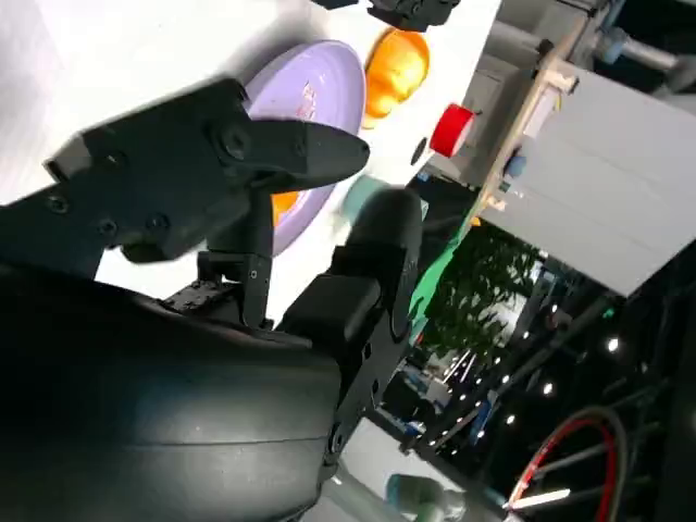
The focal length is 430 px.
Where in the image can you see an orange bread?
(394, 65)

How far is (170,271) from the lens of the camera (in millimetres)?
321

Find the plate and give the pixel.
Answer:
(310, 103)

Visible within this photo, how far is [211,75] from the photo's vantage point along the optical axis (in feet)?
0.812
